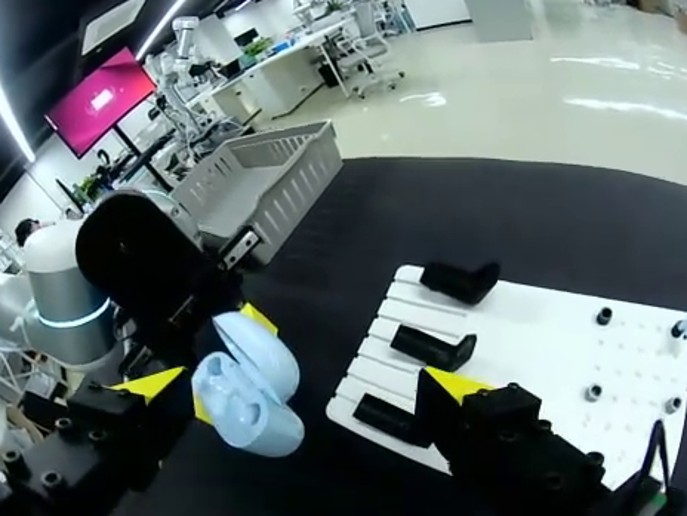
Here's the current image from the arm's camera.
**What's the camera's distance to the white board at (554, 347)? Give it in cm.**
19.0 centimeters.

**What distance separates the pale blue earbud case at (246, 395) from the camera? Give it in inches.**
4.0 inches.

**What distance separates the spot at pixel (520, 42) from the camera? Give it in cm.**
242.8 centimeters.

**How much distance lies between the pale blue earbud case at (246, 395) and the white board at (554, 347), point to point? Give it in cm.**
21.5 centimeters.

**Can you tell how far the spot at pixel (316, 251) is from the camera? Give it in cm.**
38.4 centimeters.

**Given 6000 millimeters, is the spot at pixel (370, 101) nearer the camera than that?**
Yes.

